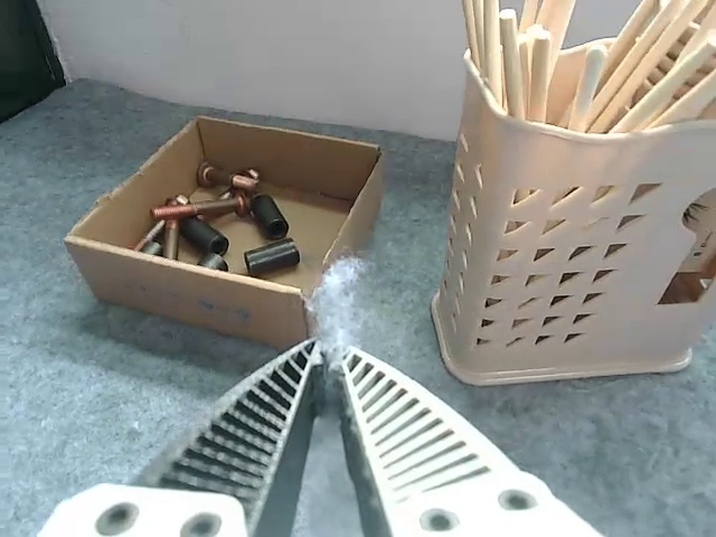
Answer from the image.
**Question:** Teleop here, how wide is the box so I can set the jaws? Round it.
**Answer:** approx. 16 centimeters

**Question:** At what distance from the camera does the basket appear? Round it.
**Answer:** approx. 22 centimeters

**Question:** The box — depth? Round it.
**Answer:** approx. 29 centimeters

